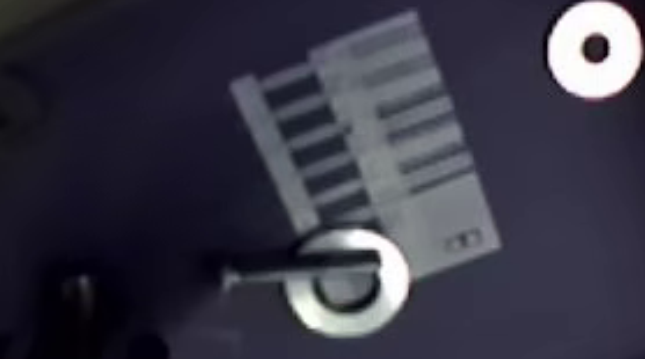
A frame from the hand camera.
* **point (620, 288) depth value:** 176 mm.
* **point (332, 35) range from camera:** 156 mm.
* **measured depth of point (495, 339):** 180 mm.
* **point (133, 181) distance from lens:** 166 mm.
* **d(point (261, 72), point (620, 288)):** 85 mm.
